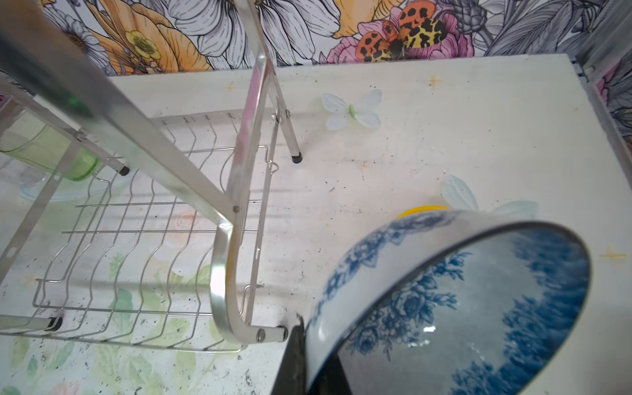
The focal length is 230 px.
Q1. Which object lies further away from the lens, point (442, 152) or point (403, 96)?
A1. Point (403, 96).

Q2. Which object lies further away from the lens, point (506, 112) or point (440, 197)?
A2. Point (506, 112).

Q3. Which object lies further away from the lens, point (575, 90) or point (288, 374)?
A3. Point (575, 90).

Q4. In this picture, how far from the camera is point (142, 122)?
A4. 79 mm.

